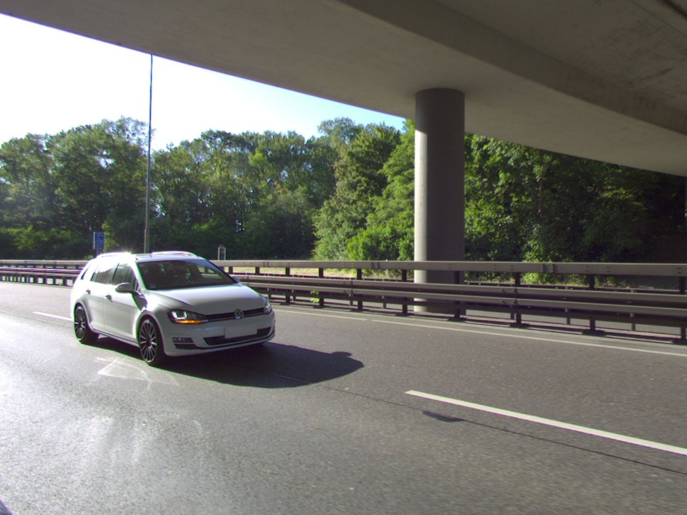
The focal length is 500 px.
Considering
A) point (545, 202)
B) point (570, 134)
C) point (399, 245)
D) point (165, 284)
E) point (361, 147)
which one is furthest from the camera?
point (361, 147)

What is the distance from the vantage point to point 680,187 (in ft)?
91.6

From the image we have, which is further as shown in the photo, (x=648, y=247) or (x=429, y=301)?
(x=648, y=247)

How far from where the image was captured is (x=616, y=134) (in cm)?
1472

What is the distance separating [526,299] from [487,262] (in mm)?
1047

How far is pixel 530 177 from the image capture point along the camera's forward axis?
25.3 meters

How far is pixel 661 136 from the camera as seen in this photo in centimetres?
1478

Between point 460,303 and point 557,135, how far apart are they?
8.60 meters

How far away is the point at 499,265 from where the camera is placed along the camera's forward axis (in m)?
9.15

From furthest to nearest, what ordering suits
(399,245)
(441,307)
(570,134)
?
(399,245), (570,134), (441,307)

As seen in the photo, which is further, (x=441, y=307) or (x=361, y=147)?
(x=361, y=147)

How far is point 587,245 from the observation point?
24881mm

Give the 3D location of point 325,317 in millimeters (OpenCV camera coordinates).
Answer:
(-375, 1255, 10894)

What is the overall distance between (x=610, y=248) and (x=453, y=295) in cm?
1923

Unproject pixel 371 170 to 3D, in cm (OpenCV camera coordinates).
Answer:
(302, -884, 5196)

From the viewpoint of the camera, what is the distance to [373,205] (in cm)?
4875

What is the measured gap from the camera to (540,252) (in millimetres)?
26543

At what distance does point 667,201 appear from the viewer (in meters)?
28.4

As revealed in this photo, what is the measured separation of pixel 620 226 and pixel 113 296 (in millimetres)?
23216

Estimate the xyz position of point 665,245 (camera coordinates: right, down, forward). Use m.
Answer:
(16.77, -0.60, 25.05)

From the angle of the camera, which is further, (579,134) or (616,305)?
(579,134)

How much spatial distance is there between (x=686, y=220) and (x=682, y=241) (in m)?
2.72

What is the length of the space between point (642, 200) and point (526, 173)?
9.22m
